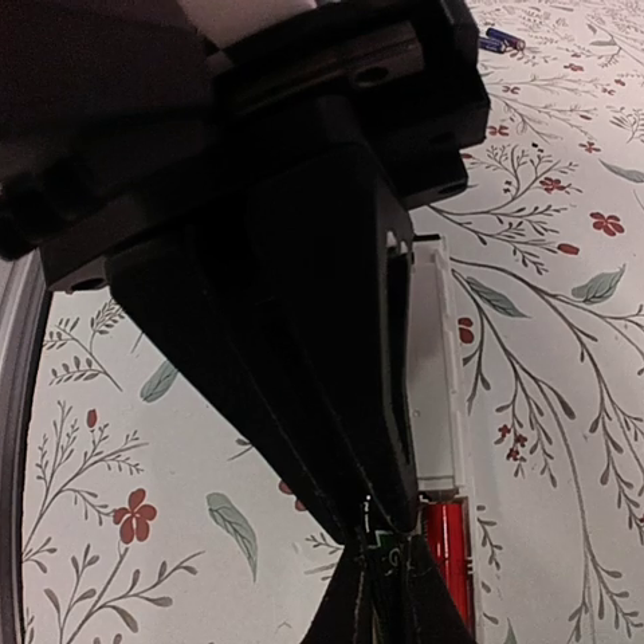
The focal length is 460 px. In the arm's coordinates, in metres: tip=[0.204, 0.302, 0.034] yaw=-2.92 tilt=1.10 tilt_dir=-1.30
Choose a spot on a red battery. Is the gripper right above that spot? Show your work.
Red battery: at (446, 529)
Spot straight below the gripper: (386, 552)
Gap right in the image ≈ 0.014 m
Gap up in the image ≈ 0.006 m
Image right, in the arm's axes = (cos(yaw), sin(yaw)) = (cos(-2.92), sin(-2.92)) = (-0.976, -0.220)
Image up, in the arm's axes = (-sin(yaw), cos(yaw)) = (0.220, -0.976)
Move = gap right * image right + gap up * image up = 0.014 * (-0.976, -0.220) + 0.006 * (0.220, -0.976) = (-0.012, -0.009) m
Target = tip + move = (0.204, 0.302) + (-0.012, -0.009) = (0.192, 0.293) m
Length of the move = sqrt((-0.012)^2 + (-0.009)^2) = 0.015 m
Lined up (within 0.02 m)? 0.015 < 0.02, so yes
